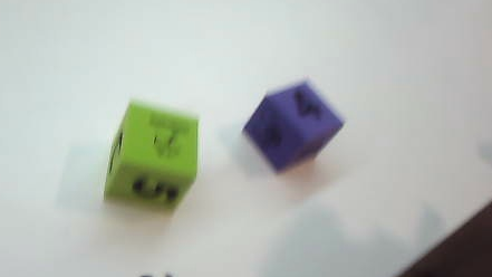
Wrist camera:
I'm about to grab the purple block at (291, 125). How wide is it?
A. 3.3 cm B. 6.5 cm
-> B
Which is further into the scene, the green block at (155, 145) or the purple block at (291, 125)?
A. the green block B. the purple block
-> B
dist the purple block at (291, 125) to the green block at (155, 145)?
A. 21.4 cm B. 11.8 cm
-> B
